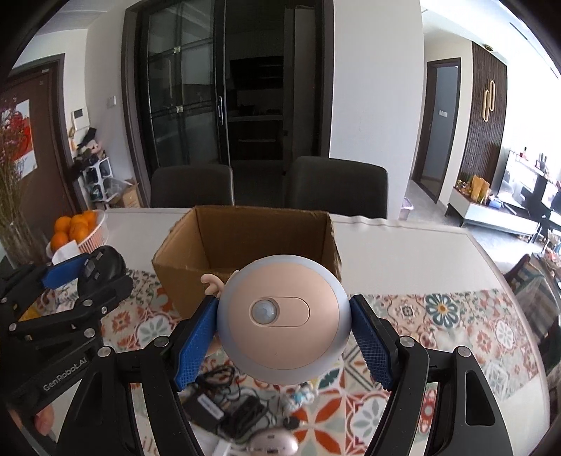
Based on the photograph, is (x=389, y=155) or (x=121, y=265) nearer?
(x=121, y=265)

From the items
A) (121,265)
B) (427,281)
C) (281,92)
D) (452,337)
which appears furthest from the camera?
(281,92)

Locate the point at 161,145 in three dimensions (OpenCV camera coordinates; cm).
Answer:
(-102.3, -80.7, 146.7)

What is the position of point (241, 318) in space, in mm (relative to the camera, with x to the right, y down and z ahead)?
(-20, 36, 95)

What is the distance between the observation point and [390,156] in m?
1.269

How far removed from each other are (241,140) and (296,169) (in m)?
2.769

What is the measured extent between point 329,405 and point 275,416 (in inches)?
3.06

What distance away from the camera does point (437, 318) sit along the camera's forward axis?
334mm

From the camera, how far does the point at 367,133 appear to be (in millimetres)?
1196

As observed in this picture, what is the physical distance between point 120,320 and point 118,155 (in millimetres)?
1815

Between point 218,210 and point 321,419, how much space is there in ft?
1.173

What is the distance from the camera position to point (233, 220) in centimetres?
35.3

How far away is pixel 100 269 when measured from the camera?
0.117 metres

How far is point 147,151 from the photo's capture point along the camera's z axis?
1.478m

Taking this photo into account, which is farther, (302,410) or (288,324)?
(302,410)

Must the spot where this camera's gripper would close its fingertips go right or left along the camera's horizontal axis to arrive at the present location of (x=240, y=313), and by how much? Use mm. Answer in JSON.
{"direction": "left", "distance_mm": 21}

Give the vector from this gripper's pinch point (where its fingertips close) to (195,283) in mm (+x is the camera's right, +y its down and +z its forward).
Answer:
(-108, 14, 115)

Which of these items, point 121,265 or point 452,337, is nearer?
point 121,265

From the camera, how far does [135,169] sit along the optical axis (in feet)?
4.856

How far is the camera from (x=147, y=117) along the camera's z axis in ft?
4.241

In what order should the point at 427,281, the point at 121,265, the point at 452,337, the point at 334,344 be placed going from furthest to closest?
the point at 427,281 > the point at 452,337 > the point at 121,265 > the point at 334,344

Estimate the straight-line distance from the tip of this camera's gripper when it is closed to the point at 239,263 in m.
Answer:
0.297

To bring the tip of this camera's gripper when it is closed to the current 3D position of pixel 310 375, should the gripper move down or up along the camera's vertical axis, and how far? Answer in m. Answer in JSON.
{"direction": "down", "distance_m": 0.027}

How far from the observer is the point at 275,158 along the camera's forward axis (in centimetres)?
318.0

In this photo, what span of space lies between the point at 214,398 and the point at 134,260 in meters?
0.422

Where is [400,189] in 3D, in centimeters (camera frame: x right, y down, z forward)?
(86.7, -38.9, 141.0)

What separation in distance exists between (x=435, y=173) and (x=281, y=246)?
3821mm
